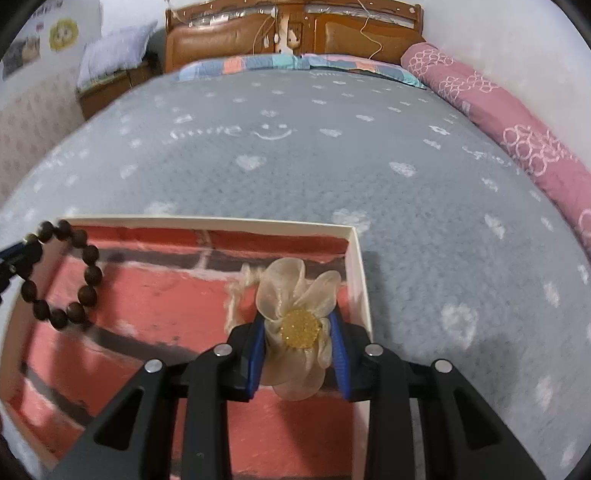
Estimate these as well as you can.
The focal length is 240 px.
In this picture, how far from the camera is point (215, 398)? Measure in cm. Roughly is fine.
5cm.
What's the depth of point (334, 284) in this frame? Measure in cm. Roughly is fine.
11cm.
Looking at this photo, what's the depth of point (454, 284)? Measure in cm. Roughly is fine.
17cm.
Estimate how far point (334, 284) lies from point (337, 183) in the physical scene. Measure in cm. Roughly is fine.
17cm.
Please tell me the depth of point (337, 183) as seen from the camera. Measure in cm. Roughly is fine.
26cm.
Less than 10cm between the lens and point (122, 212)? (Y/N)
N.
